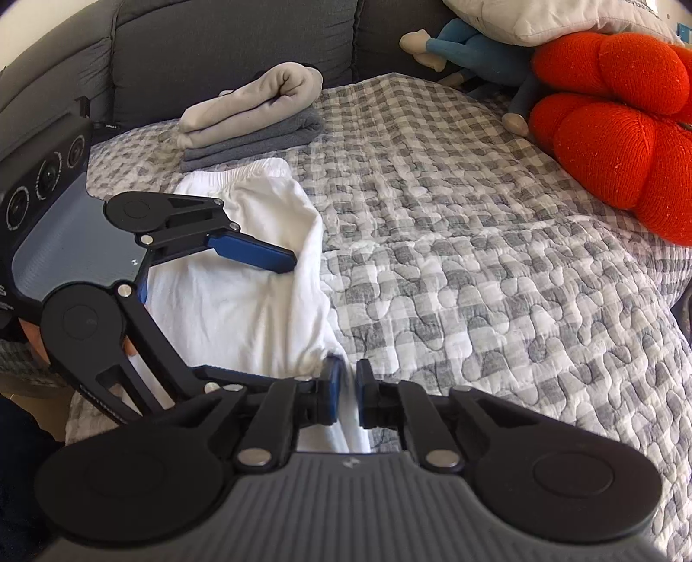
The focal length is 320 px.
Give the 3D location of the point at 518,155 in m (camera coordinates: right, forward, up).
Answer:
(0.220, 0.348, 0.169)

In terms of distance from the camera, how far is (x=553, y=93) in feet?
1.14

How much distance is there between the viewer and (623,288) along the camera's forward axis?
188mm

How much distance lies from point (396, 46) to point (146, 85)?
20.74 inches

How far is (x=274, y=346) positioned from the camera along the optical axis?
0.550 feet

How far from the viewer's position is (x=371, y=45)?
0.52m

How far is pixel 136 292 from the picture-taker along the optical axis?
0.426 feet

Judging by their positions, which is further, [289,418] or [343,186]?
[343,186]

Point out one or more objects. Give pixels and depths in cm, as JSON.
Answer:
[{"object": "grey-checked quilted bed", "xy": [476, 260], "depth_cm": 22.0}, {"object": "limp white cotton garment", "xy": [229, 303], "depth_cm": 19.2}]

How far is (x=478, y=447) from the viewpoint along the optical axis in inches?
2.45

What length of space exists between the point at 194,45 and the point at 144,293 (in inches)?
23.57

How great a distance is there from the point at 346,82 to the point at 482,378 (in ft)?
2.06

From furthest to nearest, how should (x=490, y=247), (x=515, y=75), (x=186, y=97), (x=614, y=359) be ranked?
(x=186, y=97), (x=515, y=75), (x=490, y=247), (x=614, y=359)

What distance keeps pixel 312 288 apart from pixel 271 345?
0.04m

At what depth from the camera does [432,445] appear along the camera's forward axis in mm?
60

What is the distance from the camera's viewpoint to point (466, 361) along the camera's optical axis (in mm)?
173

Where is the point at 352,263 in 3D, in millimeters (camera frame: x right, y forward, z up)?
(3, 221, 16)

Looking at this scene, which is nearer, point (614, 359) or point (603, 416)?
point (603, 416)
